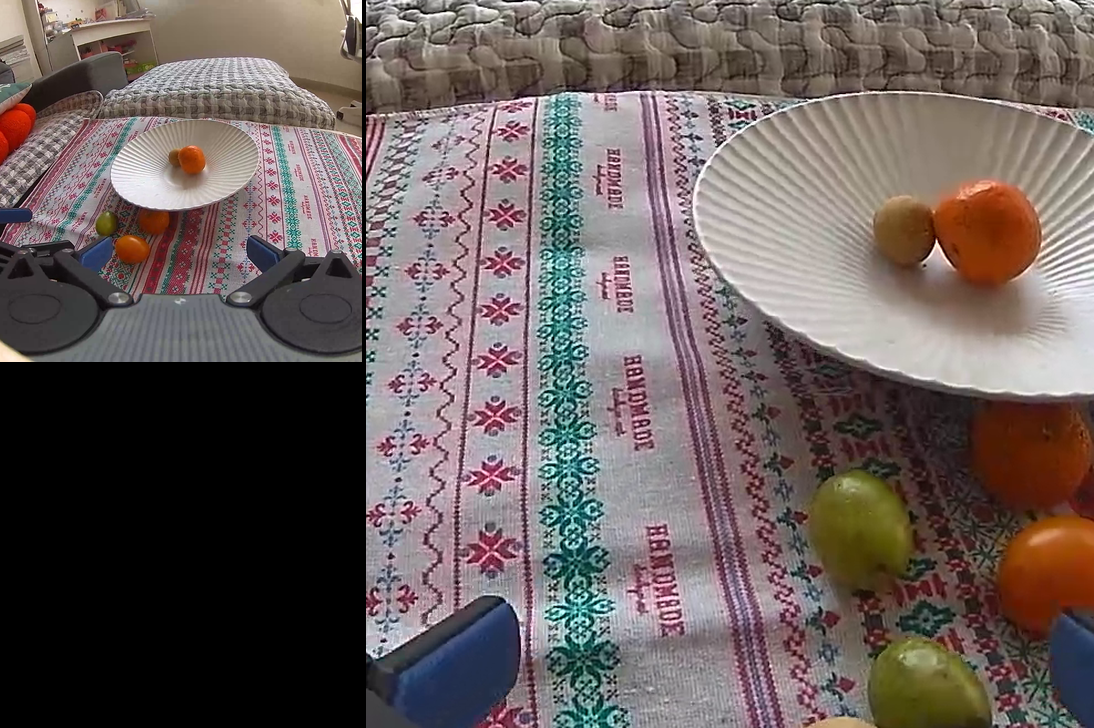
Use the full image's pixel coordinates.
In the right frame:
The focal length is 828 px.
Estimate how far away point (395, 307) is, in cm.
29.3
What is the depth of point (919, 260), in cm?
32.7
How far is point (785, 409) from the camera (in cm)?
26.4
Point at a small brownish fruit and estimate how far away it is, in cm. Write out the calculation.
Pixel: (906, 231)
Opposite edges: (900, 195), (908, 267)
Size in pixels = √((908 − 900)² + (267 − 195)²) = 72 px
Real size ≈ 2.9 cm
Depth = focal length × real size / size in pixels = 828 × 2.9 / 72 = 33.3 cm
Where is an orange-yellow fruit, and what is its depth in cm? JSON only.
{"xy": [1061, 570], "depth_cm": 20.7}
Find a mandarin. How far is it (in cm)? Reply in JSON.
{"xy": [989, 231], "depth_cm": 30.3}
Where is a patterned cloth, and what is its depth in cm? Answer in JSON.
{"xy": [457, 370], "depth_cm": 27.9}
